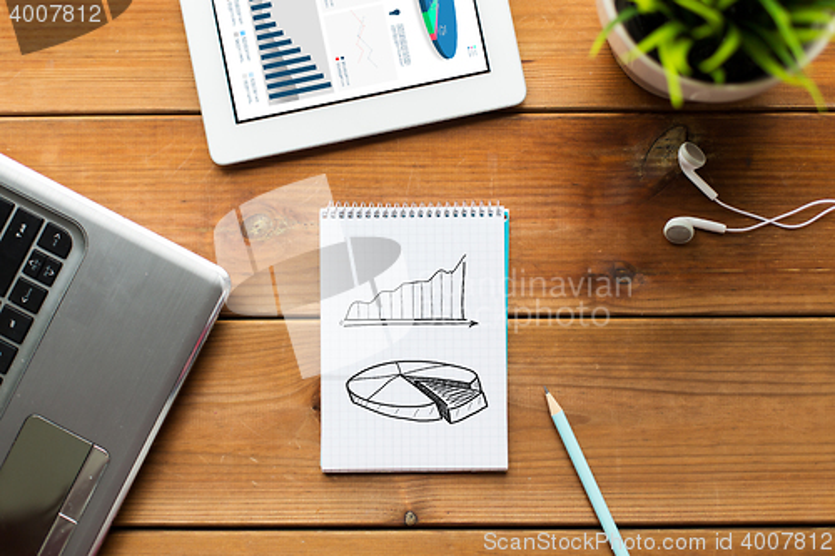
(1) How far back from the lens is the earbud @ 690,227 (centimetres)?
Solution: About 38.6 centimetres from the camera.
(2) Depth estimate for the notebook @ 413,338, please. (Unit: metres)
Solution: Roughly 0.392 metres from the viewpoint.
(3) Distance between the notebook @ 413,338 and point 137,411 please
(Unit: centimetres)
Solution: ~15.4 centimetres
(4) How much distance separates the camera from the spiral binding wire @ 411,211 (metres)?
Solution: The camera is 0.393 metres from the spiral binding wire @ 411,211.
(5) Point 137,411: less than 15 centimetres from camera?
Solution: Nope
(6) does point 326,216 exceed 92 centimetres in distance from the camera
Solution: Nope
